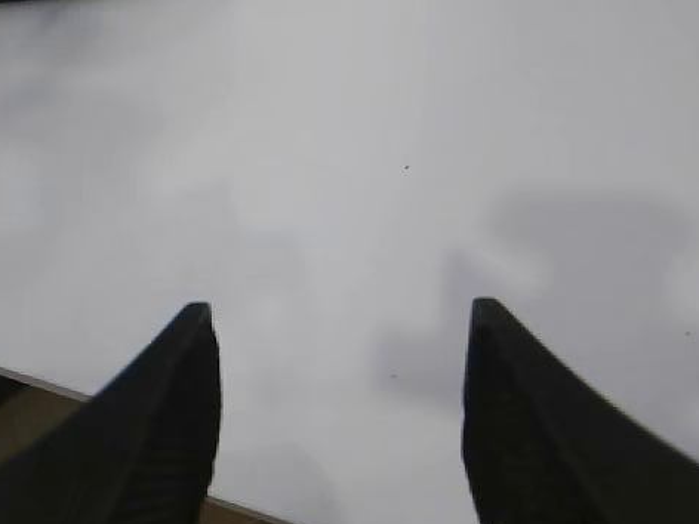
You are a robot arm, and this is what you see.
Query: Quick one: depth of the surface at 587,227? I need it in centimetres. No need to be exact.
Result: 39 centimetres
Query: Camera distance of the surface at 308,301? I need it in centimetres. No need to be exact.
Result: 38 centimetres
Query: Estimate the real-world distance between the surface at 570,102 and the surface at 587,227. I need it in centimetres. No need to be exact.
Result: 9 centimetres
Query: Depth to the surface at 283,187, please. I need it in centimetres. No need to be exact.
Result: 41 centimetres
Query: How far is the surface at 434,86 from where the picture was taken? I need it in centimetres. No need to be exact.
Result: 44 centimetres
